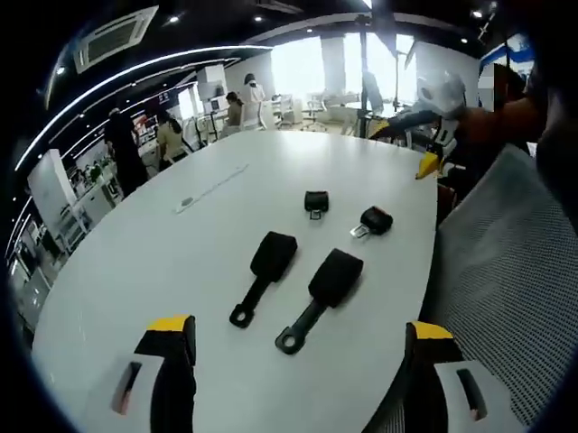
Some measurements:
Find the depth of the point at (299, 345).
It's roughly 7.4 inches from the lens.
Distance of the point at (200, 317) from the lens?
Maybe 8.3 inches.
What is the depth value of the point at (205, 193)?
Roughly 17.8 inches.
What's the camera depth reading for the point at (255, 167)?
That's 21.2 inches.
Camera distance of the point at (307, 278)?
The camera is 10.2 inches from the point at (307, 278).
